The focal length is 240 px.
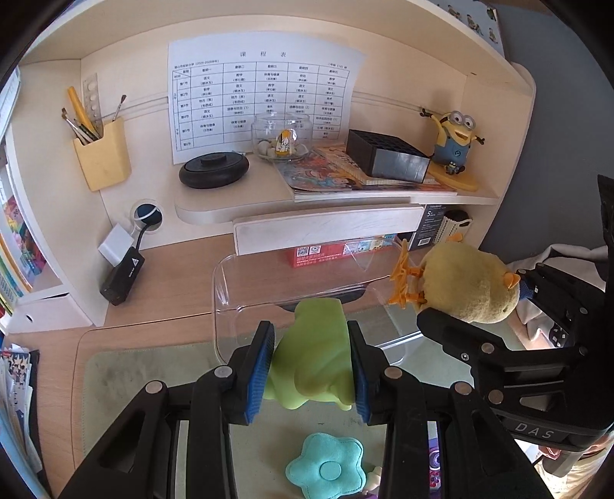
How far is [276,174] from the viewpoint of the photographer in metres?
0.29

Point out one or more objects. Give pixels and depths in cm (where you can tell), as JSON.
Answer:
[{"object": "teal flower cushion", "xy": [326, 466], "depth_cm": 16.2}, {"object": "green mat", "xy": [153, 376]}, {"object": "green soft toy", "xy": [313, 357], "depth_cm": 8.4}, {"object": "yellow plush chick", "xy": [464, 288], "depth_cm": 10.5}, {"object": "clear plastic box", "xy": [226, 291]}]

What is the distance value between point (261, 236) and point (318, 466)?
0.23 meters

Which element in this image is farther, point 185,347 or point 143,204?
point 143,204

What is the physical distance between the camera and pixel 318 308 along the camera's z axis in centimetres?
10.4

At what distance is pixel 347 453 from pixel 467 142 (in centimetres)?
52.3

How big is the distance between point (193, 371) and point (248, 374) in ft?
0.73

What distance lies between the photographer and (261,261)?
1.298 ft

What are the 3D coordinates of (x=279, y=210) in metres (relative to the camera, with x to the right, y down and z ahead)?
(-0.029, -0.059, 0.241)

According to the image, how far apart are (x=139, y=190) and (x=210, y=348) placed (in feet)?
0.96

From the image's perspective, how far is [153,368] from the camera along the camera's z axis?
0.24 metres

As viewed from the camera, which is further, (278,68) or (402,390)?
(278,68)

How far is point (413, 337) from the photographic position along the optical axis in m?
0.20

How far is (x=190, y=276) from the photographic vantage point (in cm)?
35.9

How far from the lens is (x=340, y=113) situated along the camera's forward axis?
340 mm

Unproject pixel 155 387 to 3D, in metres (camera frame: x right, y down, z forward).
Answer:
(-0.055, 0.043, 0.064)

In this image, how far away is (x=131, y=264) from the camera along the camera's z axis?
12.45 inches

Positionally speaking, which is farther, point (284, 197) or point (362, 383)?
point (284, 197)
